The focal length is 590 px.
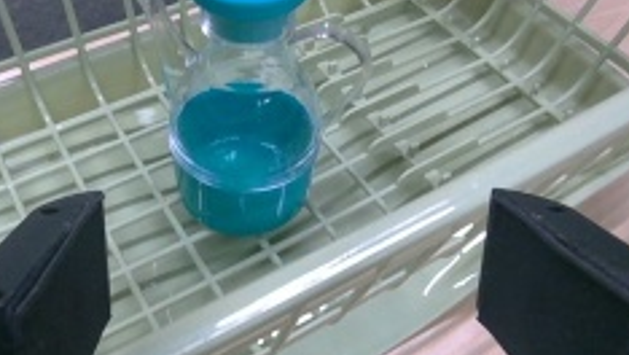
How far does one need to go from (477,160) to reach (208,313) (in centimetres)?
22.7

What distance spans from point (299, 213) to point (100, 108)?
121 millimetres

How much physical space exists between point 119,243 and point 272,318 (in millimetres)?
162

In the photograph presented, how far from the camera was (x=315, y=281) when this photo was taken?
0.402 ft

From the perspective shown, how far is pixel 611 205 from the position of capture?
0.35 meters

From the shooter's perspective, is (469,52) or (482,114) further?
(469,52)

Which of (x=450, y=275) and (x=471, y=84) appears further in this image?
(x=471, y=84)

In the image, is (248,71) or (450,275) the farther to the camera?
(450,275)

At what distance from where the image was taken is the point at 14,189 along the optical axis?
26.7 cm

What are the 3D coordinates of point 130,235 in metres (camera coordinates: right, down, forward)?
(-0.085, 0.027, 0.262)

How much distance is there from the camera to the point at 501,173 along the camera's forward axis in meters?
0.15

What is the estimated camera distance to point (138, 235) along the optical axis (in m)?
0.26

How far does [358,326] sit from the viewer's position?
27.7 cm

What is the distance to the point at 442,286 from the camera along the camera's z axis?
287mm

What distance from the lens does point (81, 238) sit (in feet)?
0.28

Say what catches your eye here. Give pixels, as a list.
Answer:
- blue-capped glass jug (248, 92)

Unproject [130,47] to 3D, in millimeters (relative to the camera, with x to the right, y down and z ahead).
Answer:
(-101, -71, 311)

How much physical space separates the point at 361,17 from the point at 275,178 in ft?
0.58
